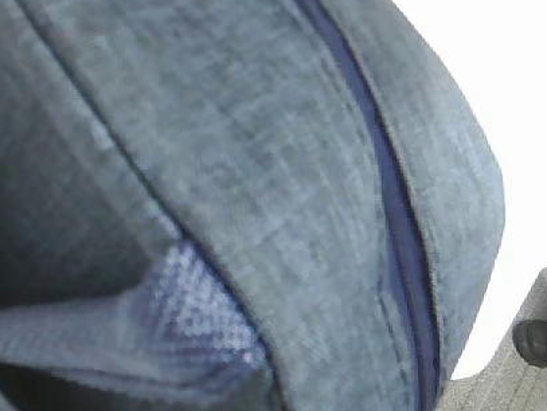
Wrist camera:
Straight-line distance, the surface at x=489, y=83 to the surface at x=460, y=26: 5.9 centimetres.
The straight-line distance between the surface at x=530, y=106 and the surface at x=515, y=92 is 2.0 centimetres.
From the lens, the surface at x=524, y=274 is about 49.0 centimetres away.
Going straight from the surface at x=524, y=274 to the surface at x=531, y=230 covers 4.6 centimetres.
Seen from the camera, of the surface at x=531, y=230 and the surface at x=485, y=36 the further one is the surface at x=485, y=36.
